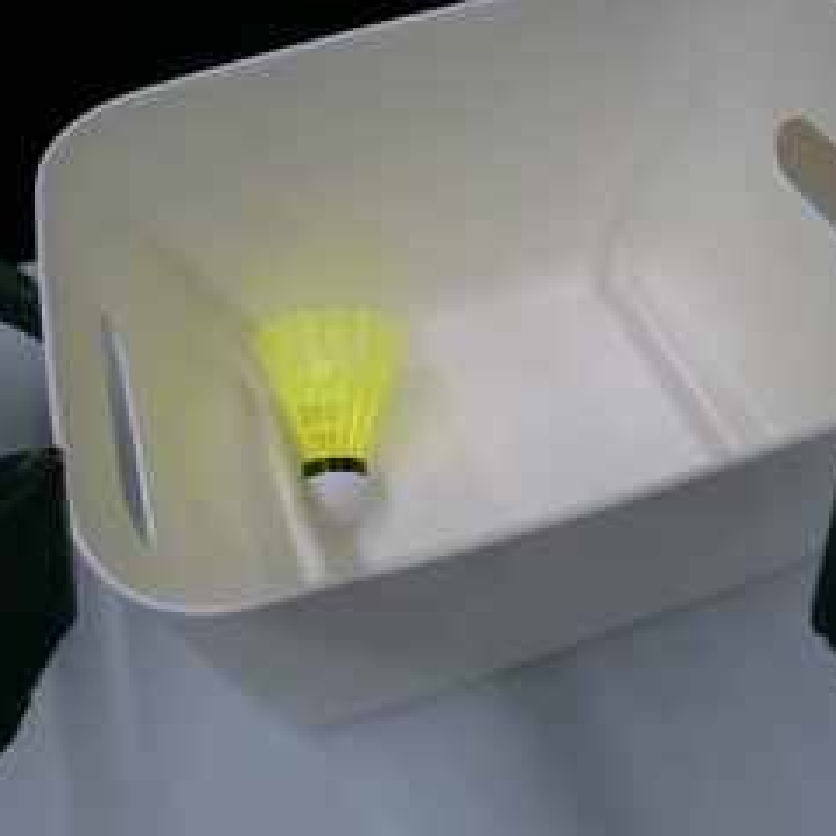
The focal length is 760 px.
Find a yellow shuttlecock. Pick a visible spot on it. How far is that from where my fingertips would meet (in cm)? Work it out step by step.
Where the fingertips would meet: pixel (425, 474), depth ~ 11.2 cm
Yellow shuttlecock: pixel (330, 407), depth ~ 29.9 cm
Ahead = object depth - fingertip depth = 29.9 - 11.2 = 18.7 cm
Right of the fingertips ~ -2.2 cm
Down from the fingertips ~ -1.3 cm
Total distance = sqrt(ahead**2 + right**2 + down**2) = sqrt(18.7**2 + (-2.2)**2 + (-1.3)**2) = 18.9 cm
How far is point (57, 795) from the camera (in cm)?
26.8
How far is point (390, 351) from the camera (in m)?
0.32
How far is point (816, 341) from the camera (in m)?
0.28
